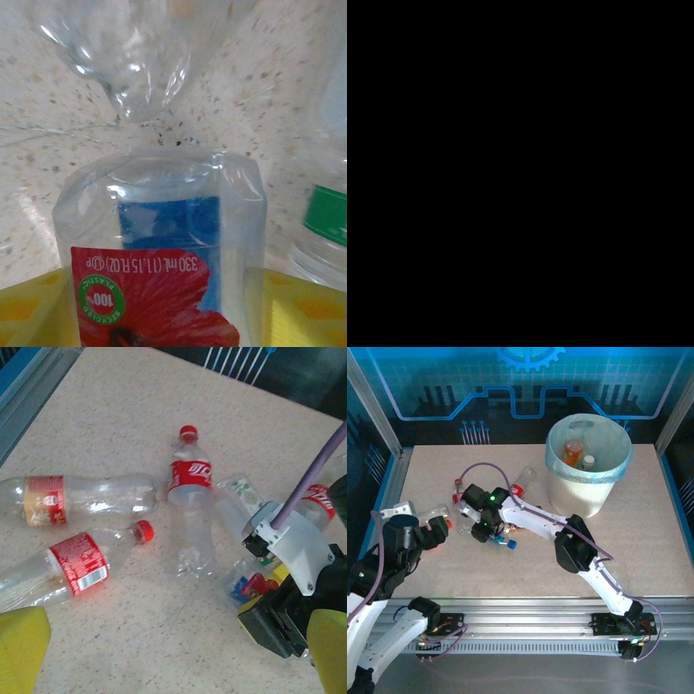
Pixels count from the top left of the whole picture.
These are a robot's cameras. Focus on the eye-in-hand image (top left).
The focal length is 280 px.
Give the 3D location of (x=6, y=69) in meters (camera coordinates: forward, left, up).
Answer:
(0.134, 0.082, 0.051)

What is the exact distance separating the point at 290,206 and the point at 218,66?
0.08m

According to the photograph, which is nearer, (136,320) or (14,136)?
(136,320)

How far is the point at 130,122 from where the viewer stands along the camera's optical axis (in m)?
0.14

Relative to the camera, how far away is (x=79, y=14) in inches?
5.20

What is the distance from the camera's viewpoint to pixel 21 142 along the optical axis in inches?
5.46

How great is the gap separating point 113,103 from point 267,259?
0.11m

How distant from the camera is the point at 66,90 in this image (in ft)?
0.45

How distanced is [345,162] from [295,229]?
47 millimetres

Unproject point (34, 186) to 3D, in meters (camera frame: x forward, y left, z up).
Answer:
(0.142, 0.072, -0.007)

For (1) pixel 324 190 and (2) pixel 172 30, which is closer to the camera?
(1) pixel 324 190

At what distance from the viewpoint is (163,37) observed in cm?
13.5

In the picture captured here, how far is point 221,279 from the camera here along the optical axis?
0.07 metres

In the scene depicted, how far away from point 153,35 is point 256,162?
0.08 metres

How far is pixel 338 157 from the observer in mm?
123

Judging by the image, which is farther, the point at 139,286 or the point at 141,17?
the point at 141,17

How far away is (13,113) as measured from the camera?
0.14m

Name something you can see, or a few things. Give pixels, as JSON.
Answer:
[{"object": "clear blue-capped bottle", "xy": [160, 239]}]
